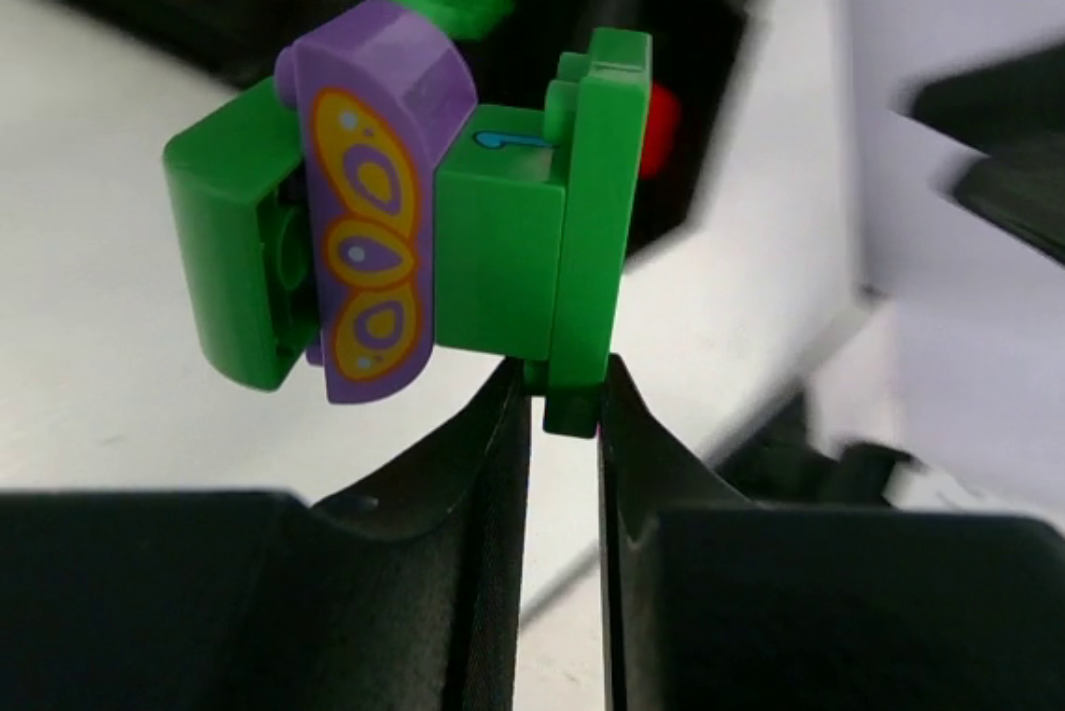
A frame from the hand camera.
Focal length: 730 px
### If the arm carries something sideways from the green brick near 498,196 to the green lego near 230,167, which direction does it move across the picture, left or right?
left

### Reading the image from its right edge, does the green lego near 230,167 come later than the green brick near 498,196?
yes

